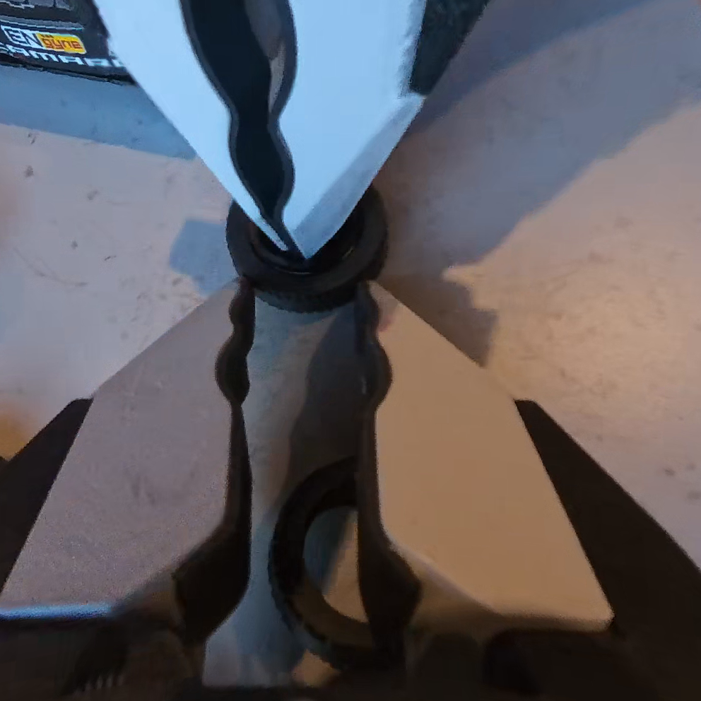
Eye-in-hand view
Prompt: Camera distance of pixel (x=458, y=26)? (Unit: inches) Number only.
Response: 3.1

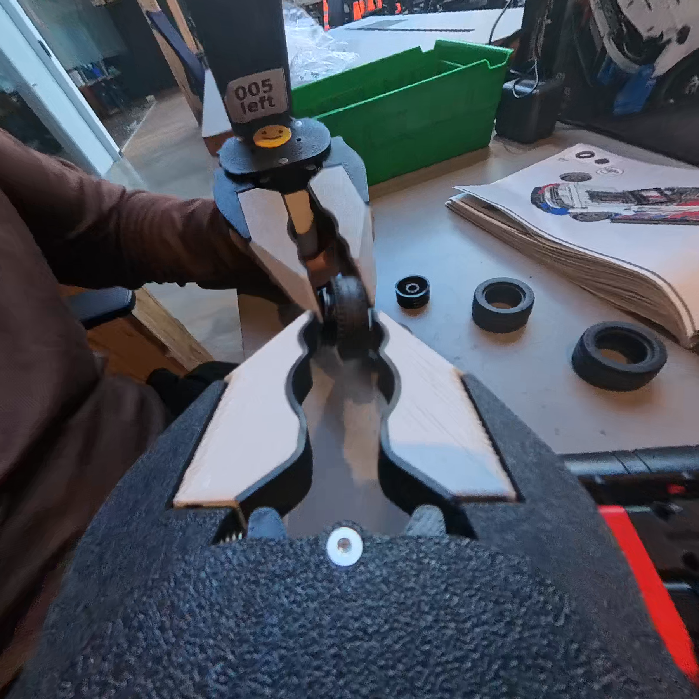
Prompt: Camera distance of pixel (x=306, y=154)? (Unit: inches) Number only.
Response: 7.7

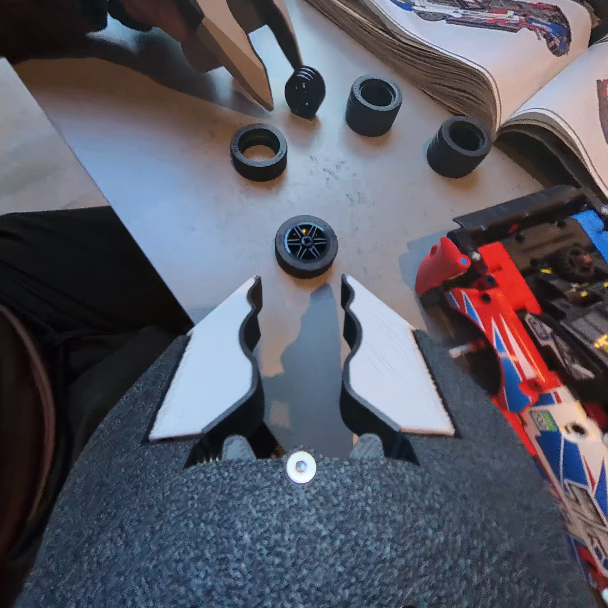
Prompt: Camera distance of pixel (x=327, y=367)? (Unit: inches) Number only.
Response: 6.4

